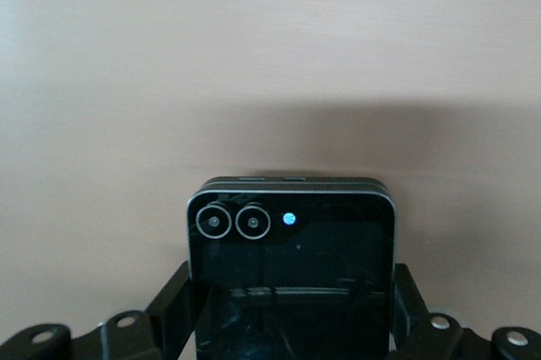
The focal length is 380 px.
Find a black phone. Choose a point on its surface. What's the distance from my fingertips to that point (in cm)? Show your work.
Where the fingertips would meet: at (295, 277), depth ~ 16.4 cm
Black phone: at (290, 263), depth ~ 13.2 cm
Ahead = object depth - fingertip depth = 13.2 - 16.4 = -3.2 cm
Right of the fingertips ~ 0.1 cm
Down from the fingertips ~ -1.7 cm
Straight-line distance = sqrt(ahead**2 + right**2 + down**2) = sqrt((-3.2)**2 + 0.1**2 + (-1.7)**2) = 3.6 cm
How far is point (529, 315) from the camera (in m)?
0.169
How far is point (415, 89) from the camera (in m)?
0.159
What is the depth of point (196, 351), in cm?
13.7
